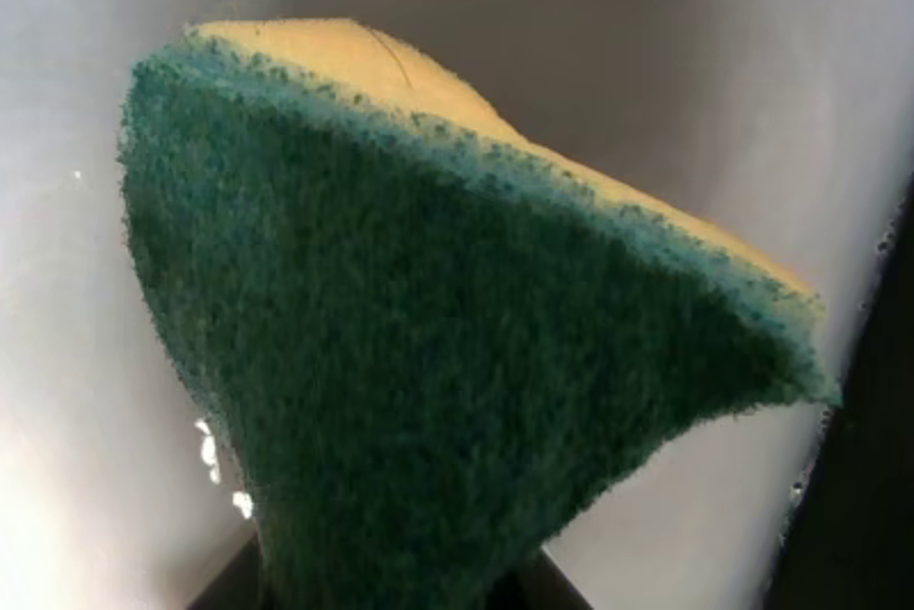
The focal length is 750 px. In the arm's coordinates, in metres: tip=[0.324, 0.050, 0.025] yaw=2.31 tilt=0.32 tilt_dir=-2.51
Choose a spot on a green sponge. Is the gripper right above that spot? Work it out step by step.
Green sponge: at (455, 323)
Where the gripper would land: (384, 553)
Offset right in the picture: about 0.005 m
Offset up in the picture: about 0.035 m
Picture right, in the arm's axes = (cos(yaw), sin(yaw)) = (cos(2.31), sin(2.31)) = (-0.674, 0.739)
Picture up, in the arm's axes = (-sin(yaw), cos(yaw)) = (-0.739, -0.674)
Move = offset right * picture right + offset up * picture up = 0.005 * (-0.674, 0.739) + 0.035 * (-0.739, -0.674) = (-0.029, -0.020) m
Goal = tip + move = (0.324, 0.050) + (-0.029, -0.020) = (0.295, 0.030) m
Length of the move = sqrt((-0.029)^2 + (-0.020)^2) = 0.035 m
Lined up (within 0.02 m)? 0.035 >= 0.02, so no
